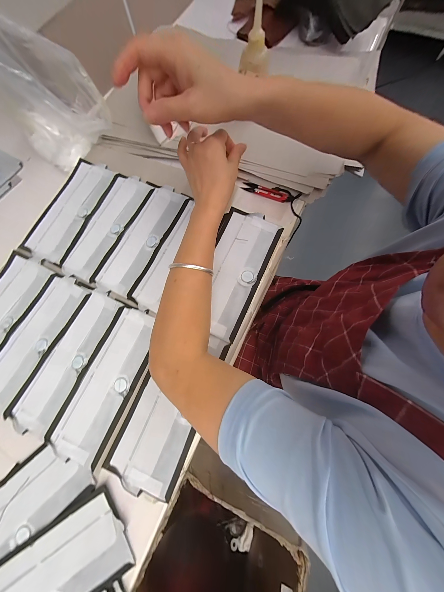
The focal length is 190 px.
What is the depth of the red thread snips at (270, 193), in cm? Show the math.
Edge pixels: (242, 183), (293, 199)
Actual size ≈ 11.5 cm
Size in pixels = √((293 − 242)² + (199 − 183)²) = 53 px
Depth = focal length × actual size ÷ size in pixels = 190 × 11.5 ÷ 53 = 41.2 cm
